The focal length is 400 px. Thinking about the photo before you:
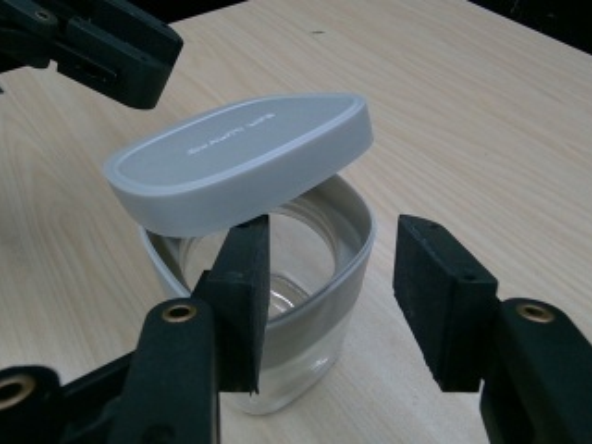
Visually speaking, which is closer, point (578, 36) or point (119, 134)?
point (119, 134)

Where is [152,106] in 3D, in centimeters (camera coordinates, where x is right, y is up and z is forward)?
(-6.4, 5.2, 18.0)

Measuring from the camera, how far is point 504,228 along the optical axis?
0.28 meters

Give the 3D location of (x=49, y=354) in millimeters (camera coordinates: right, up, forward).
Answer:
(-130, -70, 212)

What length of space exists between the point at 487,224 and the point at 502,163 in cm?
7.0

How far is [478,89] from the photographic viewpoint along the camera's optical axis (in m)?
0.38

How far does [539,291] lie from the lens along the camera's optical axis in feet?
0.81

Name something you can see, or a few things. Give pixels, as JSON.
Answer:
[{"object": "white lid", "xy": [243, 156]}, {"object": "clear container", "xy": [296, 306]}]

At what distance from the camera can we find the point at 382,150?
32.2 cm

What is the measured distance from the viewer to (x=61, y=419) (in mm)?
61

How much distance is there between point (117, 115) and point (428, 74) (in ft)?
0.96

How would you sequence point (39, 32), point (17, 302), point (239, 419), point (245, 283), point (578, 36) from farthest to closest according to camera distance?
point (578, 36) > point (17, 302) > point (239, 419) > point (39, 32) > point (245, 283)

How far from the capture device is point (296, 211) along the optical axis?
0.17m

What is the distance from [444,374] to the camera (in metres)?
0.08

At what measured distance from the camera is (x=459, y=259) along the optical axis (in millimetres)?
79

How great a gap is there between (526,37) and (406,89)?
19.4cm

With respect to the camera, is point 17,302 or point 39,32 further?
point 17,302

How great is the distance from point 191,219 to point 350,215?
0.243ft
